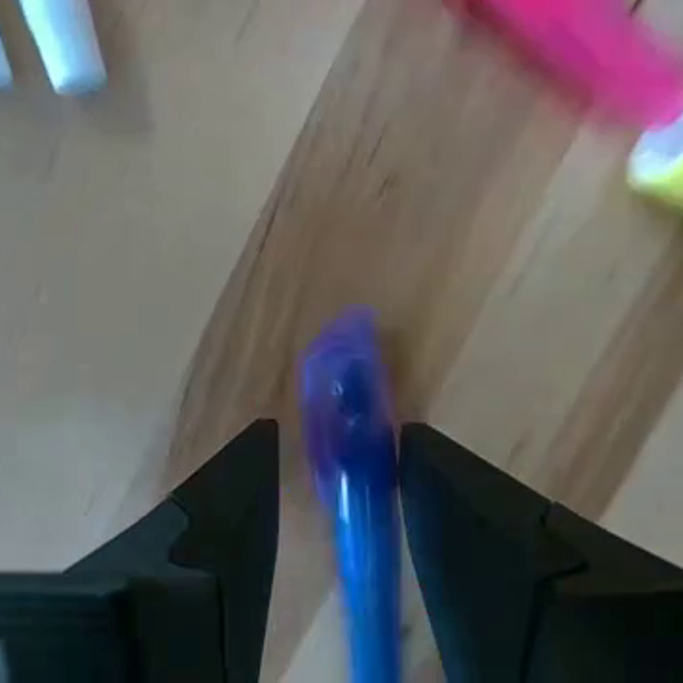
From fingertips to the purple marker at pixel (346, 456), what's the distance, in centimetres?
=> 0.4
